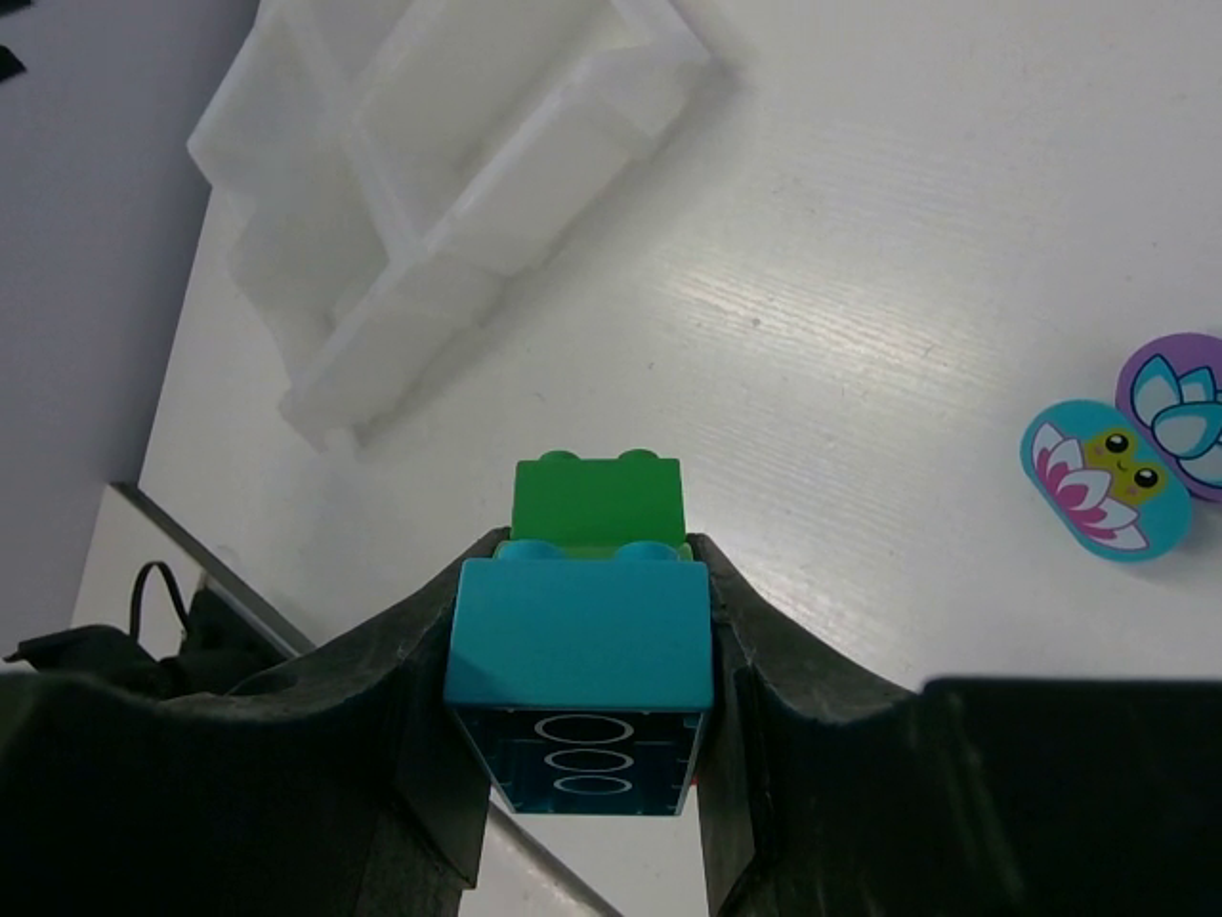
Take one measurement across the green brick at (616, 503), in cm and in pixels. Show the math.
Real size ≈ 3.1 cm
Edge pixels: (513, 505), (681, 502)
Size in pixels = √((681 - 513)² + (505 - 502)²) = 168 px
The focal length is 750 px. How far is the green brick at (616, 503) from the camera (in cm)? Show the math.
Distance = focal length · real size / size in pixels = 750 · 3.1 / 168 = 13.8 cm
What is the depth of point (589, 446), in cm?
42.7
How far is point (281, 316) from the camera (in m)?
0.53
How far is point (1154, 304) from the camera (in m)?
0.29
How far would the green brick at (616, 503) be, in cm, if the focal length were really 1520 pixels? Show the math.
Distance = focal length · real size / size in pixels = 1520 · 3.1 / 168 = 28.0 cm
